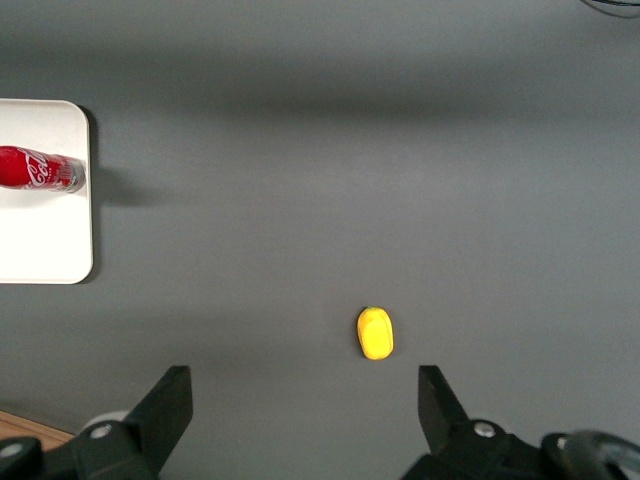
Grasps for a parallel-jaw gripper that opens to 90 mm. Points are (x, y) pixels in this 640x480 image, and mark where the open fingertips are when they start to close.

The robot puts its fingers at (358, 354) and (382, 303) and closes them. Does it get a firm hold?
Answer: Yes

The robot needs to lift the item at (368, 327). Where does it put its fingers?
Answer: [[351, 334], [396, 326]]

